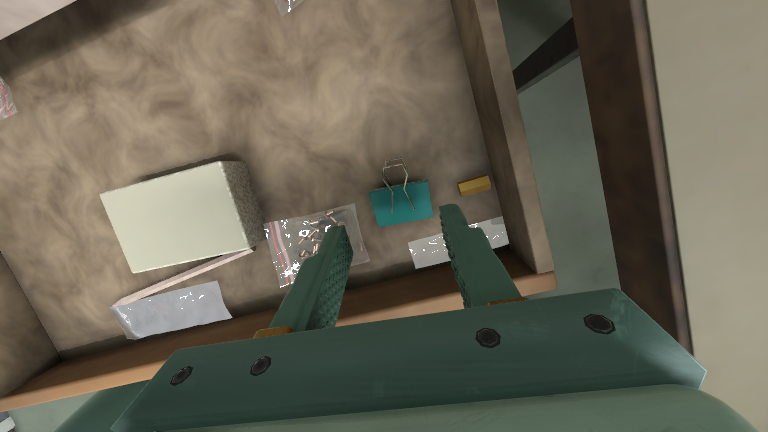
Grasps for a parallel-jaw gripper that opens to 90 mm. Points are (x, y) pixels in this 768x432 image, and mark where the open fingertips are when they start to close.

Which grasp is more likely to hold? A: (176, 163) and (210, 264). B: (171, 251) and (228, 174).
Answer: A

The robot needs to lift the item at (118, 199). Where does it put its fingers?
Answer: [[179, 160], [217, 264]]

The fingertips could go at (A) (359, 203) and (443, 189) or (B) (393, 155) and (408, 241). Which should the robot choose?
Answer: A

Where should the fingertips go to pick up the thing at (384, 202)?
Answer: [[358, 207], [445, 191]]

